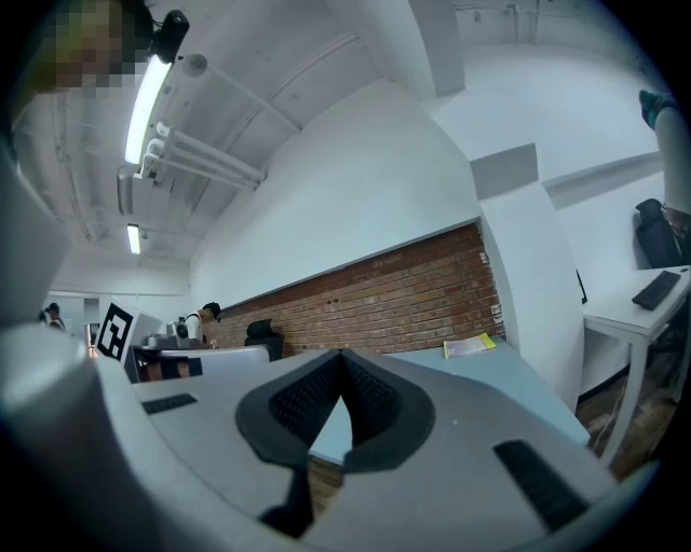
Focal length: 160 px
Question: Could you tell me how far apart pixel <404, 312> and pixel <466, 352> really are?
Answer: 43.5 centimetres

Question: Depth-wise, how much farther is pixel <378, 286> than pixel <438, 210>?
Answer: 30.1 centimetres

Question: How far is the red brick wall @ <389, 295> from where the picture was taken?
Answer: 105.1 centimetres

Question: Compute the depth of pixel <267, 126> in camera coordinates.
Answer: 135.2 centimetres

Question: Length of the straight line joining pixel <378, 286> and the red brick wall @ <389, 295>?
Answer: 9.9 centimetres

